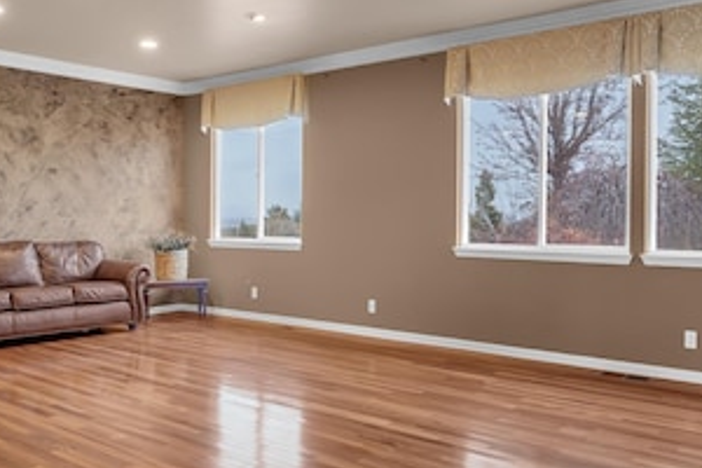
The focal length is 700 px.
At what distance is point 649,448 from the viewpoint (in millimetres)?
3647

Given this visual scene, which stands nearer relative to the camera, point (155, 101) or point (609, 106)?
point (609, 106)

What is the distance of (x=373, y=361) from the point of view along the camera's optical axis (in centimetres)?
578

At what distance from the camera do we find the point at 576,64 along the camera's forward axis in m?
5.53

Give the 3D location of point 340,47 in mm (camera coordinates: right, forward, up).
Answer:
(-104, 6880, 1833)

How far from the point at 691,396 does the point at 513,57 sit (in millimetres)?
2972

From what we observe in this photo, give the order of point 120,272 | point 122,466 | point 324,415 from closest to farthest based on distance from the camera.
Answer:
point 122,466 < point 324,415 < point 120,272

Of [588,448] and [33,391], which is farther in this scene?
[33,391]

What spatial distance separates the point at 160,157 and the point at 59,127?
1.35 m

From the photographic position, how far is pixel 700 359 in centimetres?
505

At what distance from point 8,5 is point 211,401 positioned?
3.54 metres

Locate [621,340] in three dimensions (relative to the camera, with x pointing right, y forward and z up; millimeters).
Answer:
(2080, 5416, -818)

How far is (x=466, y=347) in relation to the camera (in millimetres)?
6258

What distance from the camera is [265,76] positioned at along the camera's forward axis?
7864 mm

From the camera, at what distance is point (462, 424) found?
403cm

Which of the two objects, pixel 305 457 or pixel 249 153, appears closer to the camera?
pixel 305 457

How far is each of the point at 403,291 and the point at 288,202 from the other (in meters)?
1.88

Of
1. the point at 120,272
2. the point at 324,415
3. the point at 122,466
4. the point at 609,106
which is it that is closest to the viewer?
the point at 122,466

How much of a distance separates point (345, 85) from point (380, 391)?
3.58 meters

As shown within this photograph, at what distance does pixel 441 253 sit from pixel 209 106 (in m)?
3.61

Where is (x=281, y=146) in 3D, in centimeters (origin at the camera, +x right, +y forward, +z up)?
(-78, 794, 100)

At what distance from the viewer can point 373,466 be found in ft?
10.9

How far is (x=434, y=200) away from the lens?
6510 millimetres
